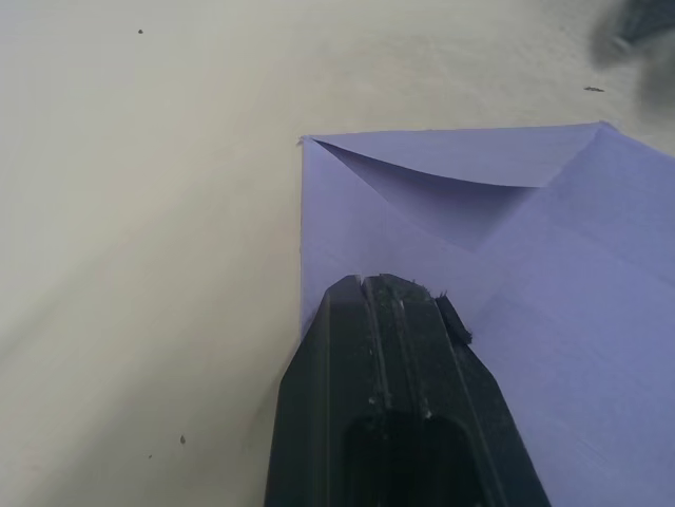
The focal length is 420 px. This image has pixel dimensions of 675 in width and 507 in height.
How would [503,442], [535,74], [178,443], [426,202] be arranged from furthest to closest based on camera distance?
[535,74] > [426,202] > [178,443] > [503,442]

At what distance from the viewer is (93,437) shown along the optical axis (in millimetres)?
77

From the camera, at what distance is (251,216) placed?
4.30 inches

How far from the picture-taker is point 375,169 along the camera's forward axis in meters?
0.114

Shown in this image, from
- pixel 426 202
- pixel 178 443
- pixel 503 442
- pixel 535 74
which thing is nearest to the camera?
pixel 503 442

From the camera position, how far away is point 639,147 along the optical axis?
141 mm

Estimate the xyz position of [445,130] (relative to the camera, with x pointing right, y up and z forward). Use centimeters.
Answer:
(3.5, 4.0, 13.6)

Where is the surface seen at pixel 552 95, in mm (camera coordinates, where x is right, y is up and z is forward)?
(82, 60, 157)

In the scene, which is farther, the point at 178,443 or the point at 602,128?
the point at 602,128

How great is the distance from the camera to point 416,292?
0.076m

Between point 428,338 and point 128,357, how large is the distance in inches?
2.44

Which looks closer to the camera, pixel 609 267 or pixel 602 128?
pixel 609 267

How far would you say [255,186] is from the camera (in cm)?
11.5

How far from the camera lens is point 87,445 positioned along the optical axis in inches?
3.02

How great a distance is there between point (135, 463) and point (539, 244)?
0.104 meters

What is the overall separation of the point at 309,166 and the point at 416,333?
0.066m

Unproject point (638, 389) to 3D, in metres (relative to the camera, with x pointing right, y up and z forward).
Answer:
(0.065, -0.029, 0.088)

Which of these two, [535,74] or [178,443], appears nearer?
[178,443]

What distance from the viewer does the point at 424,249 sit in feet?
0.338

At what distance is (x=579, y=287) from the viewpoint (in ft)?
0.335

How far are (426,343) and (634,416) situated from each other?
5.7cm

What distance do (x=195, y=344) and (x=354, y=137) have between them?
0.073 metres

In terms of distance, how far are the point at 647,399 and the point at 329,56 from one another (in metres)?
0.141
